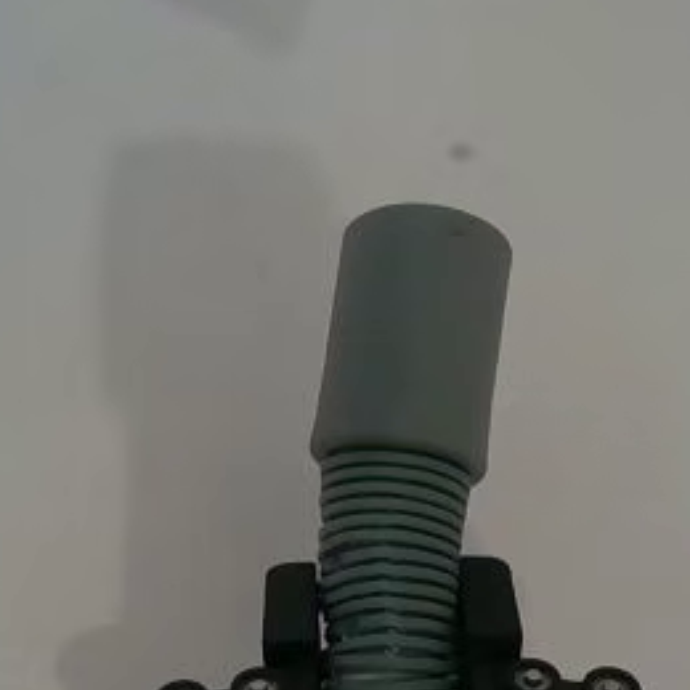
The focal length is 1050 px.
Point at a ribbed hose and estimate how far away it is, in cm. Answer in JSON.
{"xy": [391, 505], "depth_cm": 15.8}
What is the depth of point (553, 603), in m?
0.197
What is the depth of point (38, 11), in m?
0.203
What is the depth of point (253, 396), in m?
0.194
